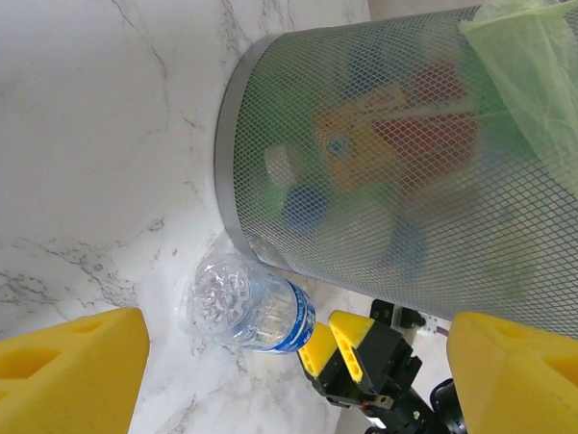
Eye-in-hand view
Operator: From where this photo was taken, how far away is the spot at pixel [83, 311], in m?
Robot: 0.202
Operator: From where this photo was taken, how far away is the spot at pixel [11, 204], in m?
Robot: 0.162
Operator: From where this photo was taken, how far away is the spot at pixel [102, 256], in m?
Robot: 0.207
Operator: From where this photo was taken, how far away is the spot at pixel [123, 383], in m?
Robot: 0.085
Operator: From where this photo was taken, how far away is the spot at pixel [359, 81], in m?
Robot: 0.233
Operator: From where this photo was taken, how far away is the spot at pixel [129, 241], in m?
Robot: 0.221
